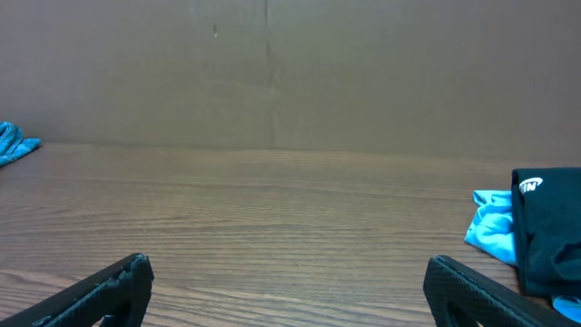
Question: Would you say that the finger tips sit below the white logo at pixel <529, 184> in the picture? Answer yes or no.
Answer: Yes.

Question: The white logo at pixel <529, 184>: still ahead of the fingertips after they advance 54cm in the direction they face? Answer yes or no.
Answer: no

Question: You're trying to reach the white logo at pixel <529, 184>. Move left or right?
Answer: Right, no doubt.

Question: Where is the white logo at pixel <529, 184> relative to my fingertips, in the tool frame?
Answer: You'd move 29.0cm right, 9.9cm down and 23.9cm forward.

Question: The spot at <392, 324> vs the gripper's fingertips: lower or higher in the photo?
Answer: In the photo, the spot at <392, 324> appears lower than the gripper's fingertips.

